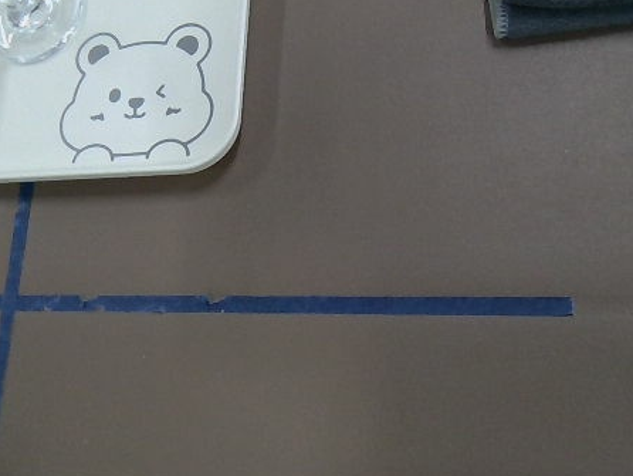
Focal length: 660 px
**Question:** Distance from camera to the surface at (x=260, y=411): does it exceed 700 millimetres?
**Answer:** No

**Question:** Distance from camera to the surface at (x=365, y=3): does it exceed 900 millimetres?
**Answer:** No

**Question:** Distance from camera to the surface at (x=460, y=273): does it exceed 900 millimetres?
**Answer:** No

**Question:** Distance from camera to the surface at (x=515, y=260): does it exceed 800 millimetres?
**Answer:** No

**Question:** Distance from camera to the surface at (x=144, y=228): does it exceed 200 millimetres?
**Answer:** Yes

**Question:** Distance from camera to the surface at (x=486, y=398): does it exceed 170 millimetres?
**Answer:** Yes

